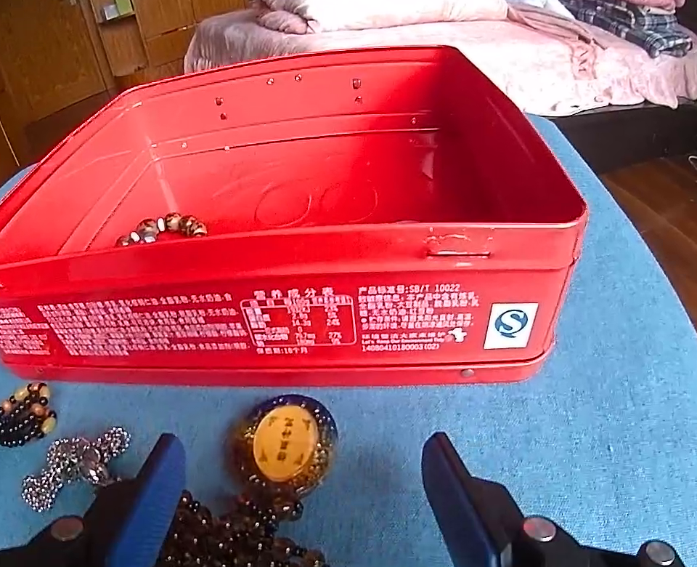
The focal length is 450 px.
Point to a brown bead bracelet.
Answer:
(158, 226)

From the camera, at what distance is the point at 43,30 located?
8.508 feet

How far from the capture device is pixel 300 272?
12.5cm

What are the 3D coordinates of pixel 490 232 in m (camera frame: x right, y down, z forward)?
(0.037, -0.014, 0.113)

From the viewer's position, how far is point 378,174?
0.277 meters

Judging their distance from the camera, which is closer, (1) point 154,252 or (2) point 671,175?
(1) point 154,252

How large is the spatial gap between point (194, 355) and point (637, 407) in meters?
0.168

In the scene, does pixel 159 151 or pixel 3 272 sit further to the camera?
pixel 159 151

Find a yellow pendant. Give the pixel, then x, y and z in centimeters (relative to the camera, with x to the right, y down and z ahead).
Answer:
[284, 445], at (-2.0, 5.1, 13.4)

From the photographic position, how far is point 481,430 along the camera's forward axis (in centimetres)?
14.1

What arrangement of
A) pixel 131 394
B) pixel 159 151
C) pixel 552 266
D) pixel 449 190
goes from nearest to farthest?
1. pixel 552 266
2. pixel 131 394
3. pixel 449 190
4. pixel 159 151

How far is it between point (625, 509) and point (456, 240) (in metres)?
0.104

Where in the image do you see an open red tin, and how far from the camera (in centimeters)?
(274,321), 13.8 centimeters

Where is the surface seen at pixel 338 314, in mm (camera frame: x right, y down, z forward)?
(-3, 9, 135)

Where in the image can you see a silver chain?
[78,467]

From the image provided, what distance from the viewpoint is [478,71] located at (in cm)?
22.6

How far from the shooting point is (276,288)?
12.9cm

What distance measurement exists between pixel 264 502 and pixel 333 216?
0.531 feet

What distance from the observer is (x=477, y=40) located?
0.930 metres

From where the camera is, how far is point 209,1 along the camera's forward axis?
2692 millimetres

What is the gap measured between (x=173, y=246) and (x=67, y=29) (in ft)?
13.064
